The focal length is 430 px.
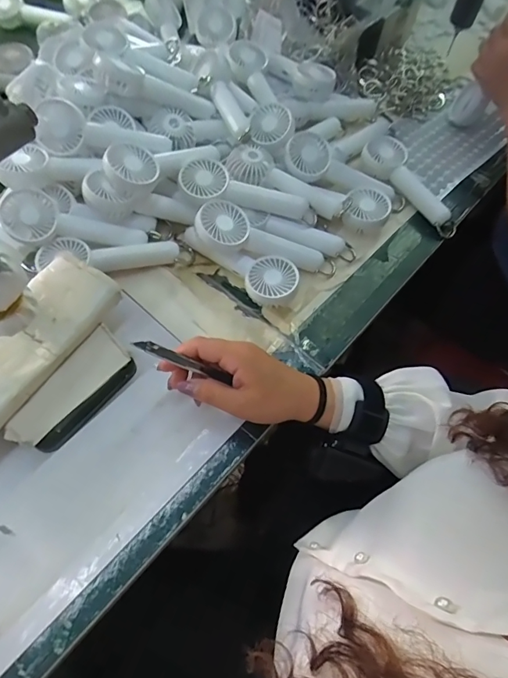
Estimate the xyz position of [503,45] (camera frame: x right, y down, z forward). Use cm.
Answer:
(33.0, -38.8, 57.2)

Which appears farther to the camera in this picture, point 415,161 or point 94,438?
point 415,161

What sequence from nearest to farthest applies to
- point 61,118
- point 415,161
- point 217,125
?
point 61,118, point 217,125, point 415,161

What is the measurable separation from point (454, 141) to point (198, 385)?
1.780ft

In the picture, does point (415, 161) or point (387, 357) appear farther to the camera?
point (387, 357)

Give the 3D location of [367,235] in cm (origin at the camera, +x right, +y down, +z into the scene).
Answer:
(14.0, -12.9, 53.7)

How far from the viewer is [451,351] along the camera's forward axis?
746 mm

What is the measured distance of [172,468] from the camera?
39.9cm

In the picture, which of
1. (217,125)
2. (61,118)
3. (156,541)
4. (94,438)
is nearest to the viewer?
(156,541)

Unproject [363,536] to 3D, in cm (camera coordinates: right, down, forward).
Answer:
(7.9, 14.2, 31.0)

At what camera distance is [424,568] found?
0.26m

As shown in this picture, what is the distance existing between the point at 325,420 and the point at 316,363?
7.4 cm

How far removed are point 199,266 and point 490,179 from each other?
425 millimetres

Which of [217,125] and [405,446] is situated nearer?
[405,446]

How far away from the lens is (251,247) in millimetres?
475

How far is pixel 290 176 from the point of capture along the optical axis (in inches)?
20.40

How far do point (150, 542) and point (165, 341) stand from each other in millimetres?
194

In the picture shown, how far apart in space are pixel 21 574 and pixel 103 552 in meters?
0.06

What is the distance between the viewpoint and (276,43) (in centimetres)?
62.8

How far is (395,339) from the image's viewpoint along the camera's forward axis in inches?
29.98

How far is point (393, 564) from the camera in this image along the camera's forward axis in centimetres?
27.0

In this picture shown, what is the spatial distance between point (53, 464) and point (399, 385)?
0.33 m

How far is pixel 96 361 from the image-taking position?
408mm
